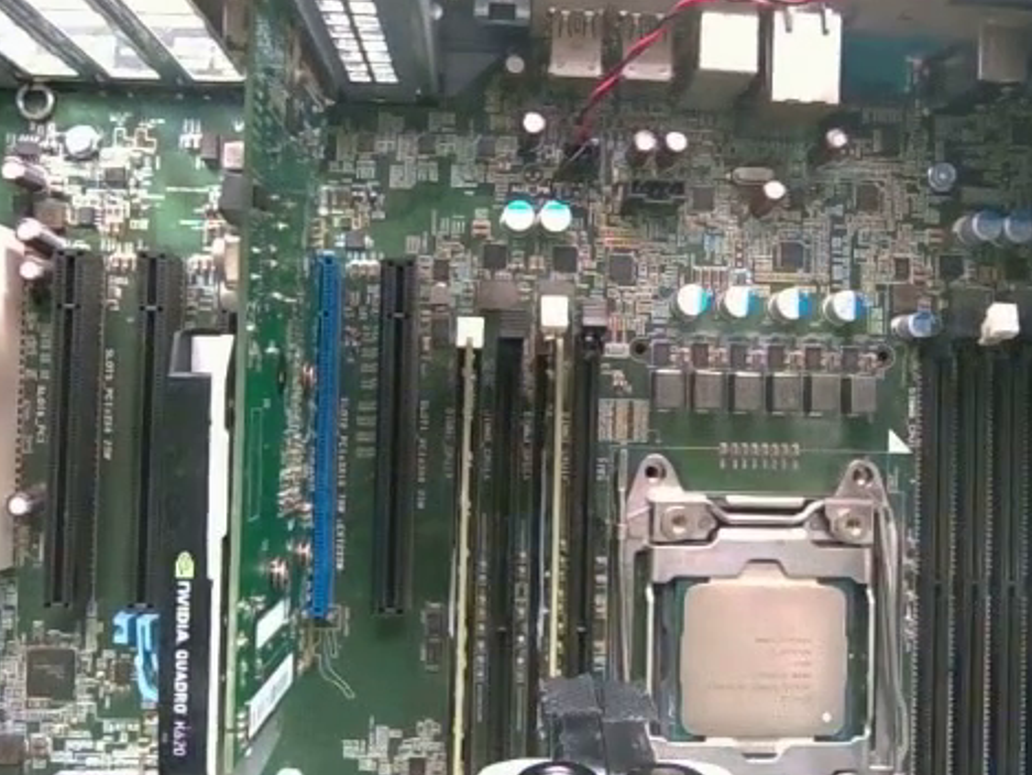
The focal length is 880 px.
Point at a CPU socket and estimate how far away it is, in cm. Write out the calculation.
Pixel: (762, 657)
Edges: (622, 629), (897, 622)
Span in pixels = sqrt((897 - 622)^2 + (629 - 622)^2) = 275 px
True span ≈ 7.3 cm
Depth = focal length * true span / span in pixels = 880 * 7.3 / 275 = 23.4 cm
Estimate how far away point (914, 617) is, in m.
0.234
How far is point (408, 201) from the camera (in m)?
0.230
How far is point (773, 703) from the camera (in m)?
0.224
